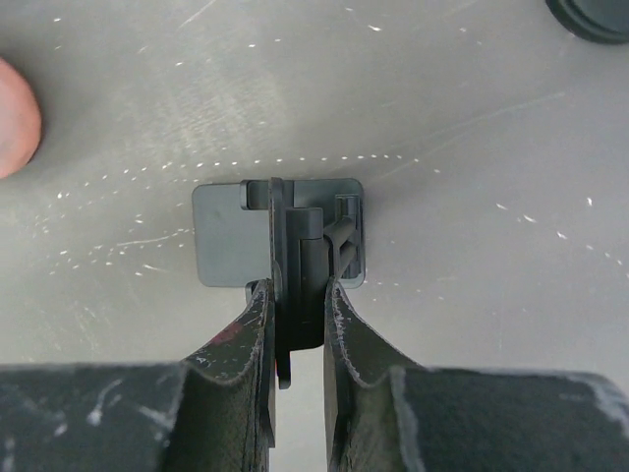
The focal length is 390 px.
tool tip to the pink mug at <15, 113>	0.212 m
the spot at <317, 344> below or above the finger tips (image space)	below
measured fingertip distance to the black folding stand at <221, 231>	0.138 m
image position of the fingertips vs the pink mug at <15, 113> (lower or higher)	lower
